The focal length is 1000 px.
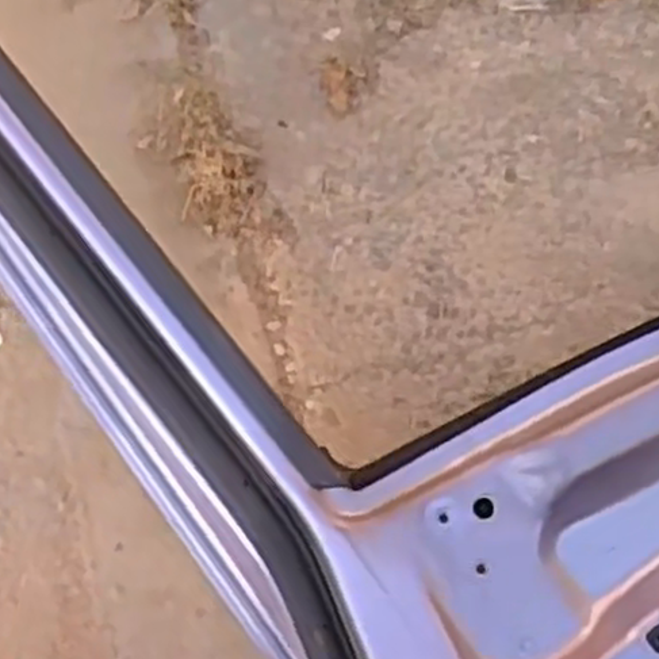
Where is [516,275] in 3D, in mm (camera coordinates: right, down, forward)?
(145, -42, 773)

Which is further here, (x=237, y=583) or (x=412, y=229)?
(x=412, y=229)

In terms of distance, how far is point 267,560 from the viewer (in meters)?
0.593

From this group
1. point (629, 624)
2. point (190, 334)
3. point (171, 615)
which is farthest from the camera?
point (171, 615)

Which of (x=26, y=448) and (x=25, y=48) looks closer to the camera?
(x=26, y=448)

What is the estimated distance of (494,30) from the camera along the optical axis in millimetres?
853

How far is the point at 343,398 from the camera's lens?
748 millimetres

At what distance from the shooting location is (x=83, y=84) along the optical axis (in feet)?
2.763

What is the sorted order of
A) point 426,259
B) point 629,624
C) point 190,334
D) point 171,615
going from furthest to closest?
1. point 426,259
2. point 171,615
3. point 190,334
4. point 629,624

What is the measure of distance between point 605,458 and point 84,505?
373 millimetres

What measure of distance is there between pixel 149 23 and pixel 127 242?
32.4 centimetres

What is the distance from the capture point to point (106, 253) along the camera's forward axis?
61.8 centimetres

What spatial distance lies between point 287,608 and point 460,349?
0.256 m

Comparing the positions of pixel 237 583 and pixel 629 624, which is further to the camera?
pixel 237 583

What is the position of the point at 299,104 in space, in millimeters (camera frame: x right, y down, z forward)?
(-24, -184, 827)

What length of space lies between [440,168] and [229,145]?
0.562 feet

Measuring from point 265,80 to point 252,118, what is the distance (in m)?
0.037

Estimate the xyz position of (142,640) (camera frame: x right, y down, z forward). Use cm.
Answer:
(-12.9, 21.6, 69.9)

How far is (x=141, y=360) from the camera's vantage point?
61.4 centimetres

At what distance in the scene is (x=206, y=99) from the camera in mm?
832

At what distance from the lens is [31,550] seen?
72.5 cm

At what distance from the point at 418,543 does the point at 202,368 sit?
164 millimetres

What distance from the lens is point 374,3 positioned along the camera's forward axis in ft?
2.822
